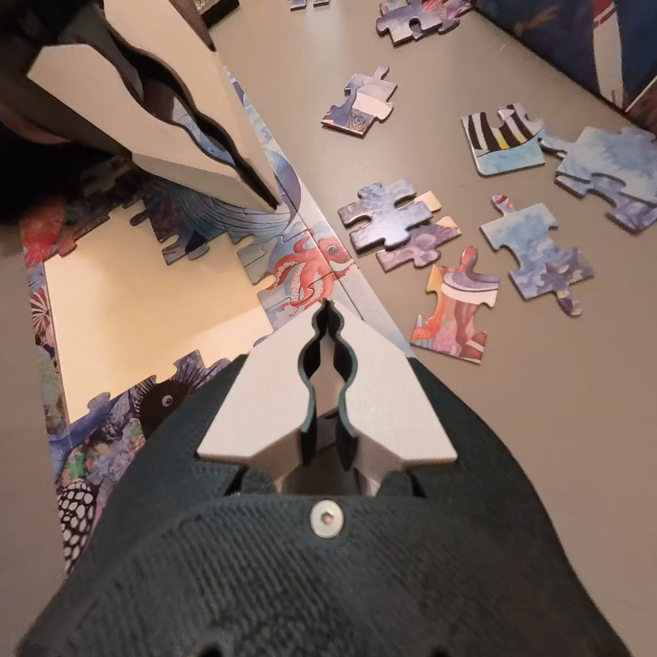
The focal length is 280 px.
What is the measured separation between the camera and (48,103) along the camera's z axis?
0.11m

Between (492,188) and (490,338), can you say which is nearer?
(490,338)

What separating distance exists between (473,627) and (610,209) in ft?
0.63

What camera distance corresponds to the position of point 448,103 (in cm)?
18.0

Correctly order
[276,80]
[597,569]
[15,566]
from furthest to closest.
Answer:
[276,80] → [15,566] → [597,569]

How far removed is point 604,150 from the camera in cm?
14.7

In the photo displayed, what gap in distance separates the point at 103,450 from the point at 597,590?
0.24 m

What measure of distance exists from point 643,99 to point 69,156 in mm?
402

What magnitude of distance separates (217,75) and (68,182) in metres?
0.21

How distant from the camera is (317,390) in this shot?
0.481 ft

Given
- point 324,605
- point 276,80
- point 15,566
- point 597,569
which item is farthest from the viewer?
point 276,80

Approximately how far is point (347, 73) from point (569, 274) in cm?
20.6

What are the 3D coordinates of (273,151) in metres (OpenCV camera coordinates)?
(-0.040, -0.128, 0.199)

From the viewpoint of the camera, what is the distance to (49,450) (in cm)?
16.9

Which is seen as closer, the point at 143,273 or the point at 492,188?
the point at 492,188

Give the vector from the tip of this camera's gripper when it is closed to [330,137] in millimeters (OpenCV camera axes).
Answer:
(1, -118, 39)

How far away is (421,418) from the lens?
2.91 inches

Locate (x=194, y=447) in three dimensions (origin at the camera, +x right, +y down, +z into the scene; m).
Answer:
(-0.032, 0.029, 0.066)

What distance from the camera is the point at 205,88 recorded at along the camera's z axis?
4.81 inches

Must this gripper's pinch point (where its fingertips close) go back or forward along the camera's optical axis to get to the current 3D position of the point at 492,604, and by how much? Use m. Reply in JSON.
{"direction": "back", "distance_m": 0.112}

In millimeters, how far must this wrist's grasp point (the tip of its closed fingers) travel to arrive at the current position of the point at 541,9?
215

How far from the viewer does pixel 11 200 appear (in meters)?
0.25

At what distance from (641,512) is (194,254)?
25.9cm

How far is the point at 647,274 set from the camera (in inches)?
5.16

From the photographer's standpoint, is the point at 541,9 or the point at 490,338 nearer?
the point at 490,338

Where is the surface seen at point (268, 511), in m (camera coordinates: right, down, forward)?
(-0.011, 0.034, 0.051)

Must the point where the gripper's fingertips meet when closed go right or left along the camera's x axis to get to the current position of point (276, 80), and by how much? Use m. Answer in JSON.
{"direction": "left", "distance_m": 0.041}
